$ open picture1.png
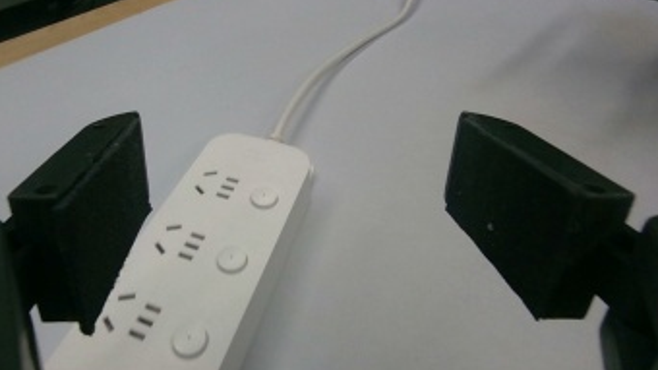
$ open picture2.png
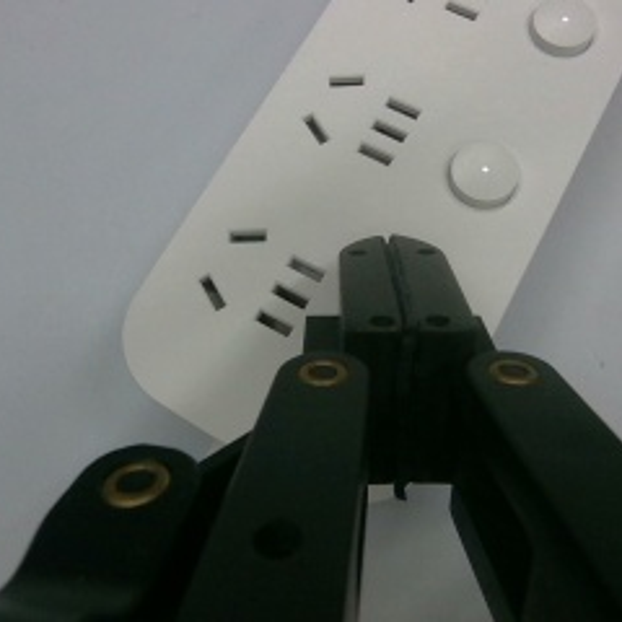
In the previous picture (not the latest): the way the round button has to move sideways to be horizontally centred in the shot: right.
